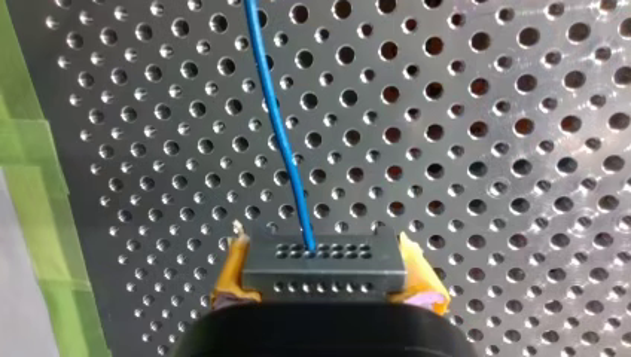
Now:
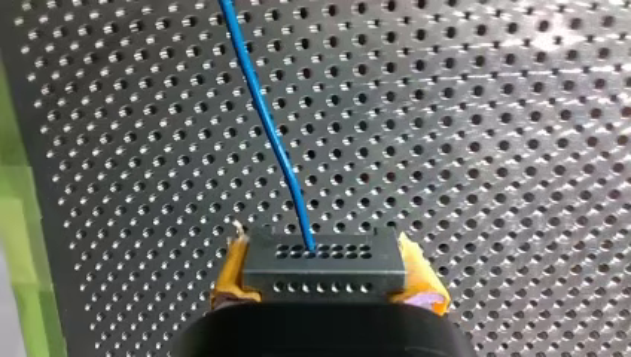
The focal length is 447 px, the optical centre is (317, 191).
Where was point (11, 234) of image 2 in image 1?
[30, 216]
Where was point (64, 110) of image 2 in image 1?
[91, 31]
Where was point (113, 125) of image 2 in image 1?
[164, 52]
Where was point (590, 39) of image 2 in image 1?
out of view
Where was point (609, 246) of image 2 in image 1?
out of view
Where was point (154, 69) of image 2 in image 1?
out of view
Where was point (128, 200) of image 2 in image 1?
[188, 166]
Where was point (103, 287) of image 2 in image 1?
[157, 288]
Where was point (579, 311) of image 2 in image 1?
out of view
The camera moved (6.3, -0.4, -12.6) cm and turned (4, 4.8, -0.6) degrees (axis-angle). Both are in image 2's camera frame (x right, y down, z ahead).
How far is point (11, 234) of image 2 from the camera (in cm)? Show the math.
Match in image 1: (30, 216)
Lens distortion: small
With the camera's turn undone = (30, 216) rotated by (-4, -4.8, 0.6) degrees = (-29, 247)
Disparity in x = -29 - 11 = -40 px
Pixels from centre = -29 - 317 = -346 px
Depth = (focal length · move right - pixels from centre · move ahead) / disparity = (447 · 6.3 - (-346) · (-12.6)) / (-40) = (2816.1 - 4359.6) / (-40) = -1543.5 / (-40) = 38.6 cm
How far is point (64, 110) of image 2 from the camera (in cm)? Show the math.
Match in image 1: (91, 31)
Lens distortion: small
With the camera's turn undone = (91, 31) rotated by (-4, -4.8, 0.6) degrees = (49, 56)
Disparity in y = 56 - 110 = -54 px
Pixels from centre = 56 - 191 = -135 px
Depth = (focal length · move down - pixels from centre · move ahead) / disparity = (447 · (-0.4) - (-135) · (-12.6)) / (-54) = (-178.8 - 1701) / (-54) = -1879.8 / (-54) = 34.8 cm
